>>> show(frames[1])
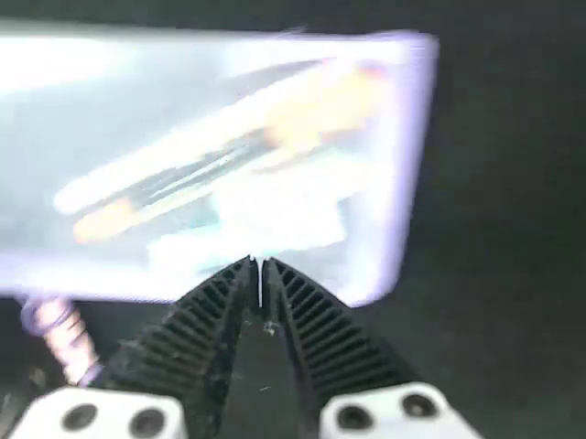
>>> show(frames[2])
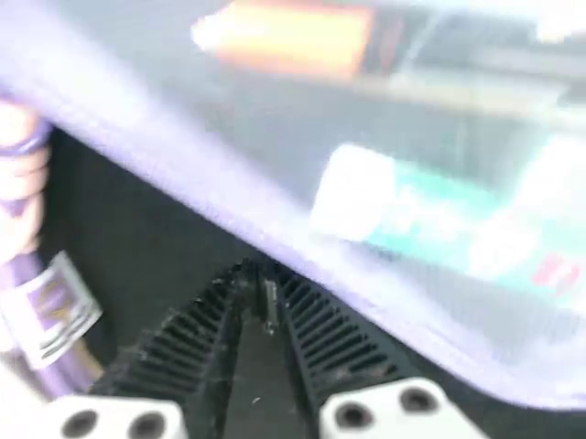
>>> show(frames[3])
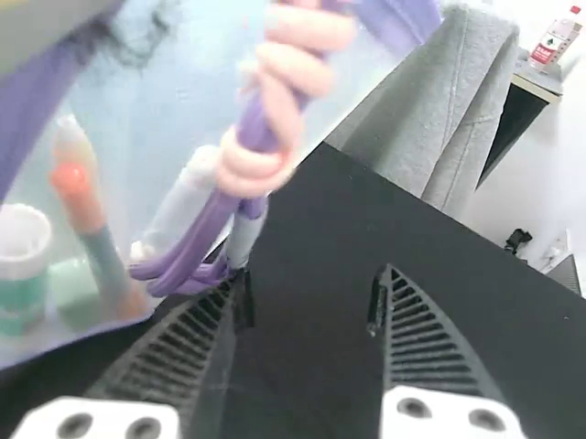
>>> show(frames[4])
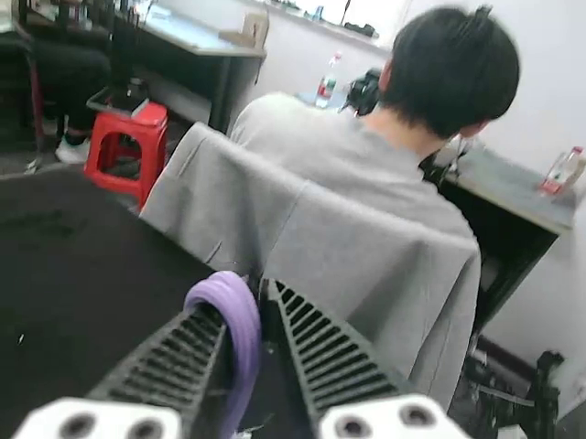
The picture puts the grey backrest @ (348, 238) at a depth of sixty-two centimetres.
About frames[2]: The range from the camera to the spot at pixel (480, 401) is sixteen centimetres.
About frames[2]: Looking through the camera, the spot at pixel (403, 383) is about eight centimetres away.
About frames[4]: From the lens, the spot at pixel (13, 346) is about forty-six centimetres away.
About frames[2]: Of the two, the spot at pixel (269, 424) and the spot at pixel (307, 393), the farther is the spot at pixel (269, 424).
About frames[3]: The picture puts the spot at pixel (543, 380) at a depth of thirty-one centimetres.
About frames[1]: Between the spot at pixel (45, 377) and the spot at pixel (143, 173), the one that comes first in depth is the spot at pixel (143, 173).
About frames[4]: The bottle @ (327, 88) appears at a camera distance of one hundred ninety-three centimetres.
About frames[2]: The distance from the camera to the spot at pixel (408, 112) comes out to eleven centimetres.
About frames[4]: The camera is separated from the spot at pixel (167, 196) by seventy-three centimetres.
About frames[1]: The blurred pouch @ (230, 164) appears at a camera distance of nineteen centimetres.
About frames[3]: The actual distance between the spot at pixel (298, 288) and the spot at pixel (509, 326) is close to nineteen centimetres.
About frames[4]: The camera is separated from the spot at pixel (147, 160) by one hundred ninety-one centimetres.
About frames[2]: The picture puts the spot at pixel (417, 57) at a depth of ten centimetres.
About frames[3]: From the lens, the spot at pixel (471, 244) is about forty-two centimetres away.
